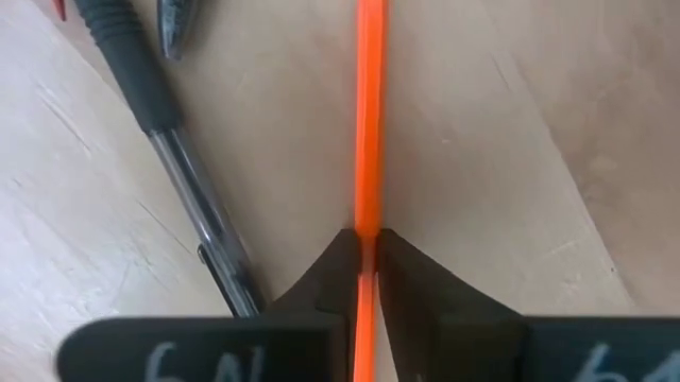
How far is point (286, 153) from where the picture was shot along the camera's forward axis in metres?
0.096

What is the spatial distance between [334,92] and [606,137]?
76 millimetres

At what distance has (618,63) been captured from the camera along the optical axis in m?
0.087

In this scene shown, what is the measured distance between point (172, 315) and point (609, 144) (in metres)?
0.143

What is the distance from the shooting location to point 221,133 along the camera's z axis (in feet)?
0.310

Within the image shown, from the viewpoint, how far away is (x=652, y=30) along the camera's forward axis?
85 mm

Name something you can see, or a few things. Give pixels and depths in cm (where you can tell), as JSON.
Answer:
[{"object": "orange pencil", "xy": [366, 126], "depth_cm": 9.0}, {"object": "clear-barrelled pen", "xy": [174, 138]}]

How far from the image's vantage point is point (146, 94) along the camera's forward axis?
0.084 meters

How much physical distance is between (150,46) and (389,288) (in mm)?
87

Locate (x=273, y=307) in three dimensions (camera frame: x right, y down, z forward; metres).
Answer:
(-0.012, 0.021, 0.060)

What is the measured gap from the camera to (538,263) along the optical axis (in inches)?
4.23

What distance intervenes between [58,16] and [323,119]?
70mm

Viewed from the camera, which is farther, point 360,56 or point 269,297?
point 269,297

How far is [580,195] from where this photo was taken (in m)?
0.100

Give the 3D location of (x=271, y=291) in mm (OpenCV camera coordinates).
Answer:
(-22, 33, 111)

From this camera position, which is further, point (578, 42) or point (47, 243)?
point (47, 243)

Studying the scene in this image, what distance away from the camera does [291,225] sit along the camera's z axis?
4.08 inches

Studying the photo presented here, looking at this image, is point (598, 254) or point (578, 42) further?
point (598, 254)
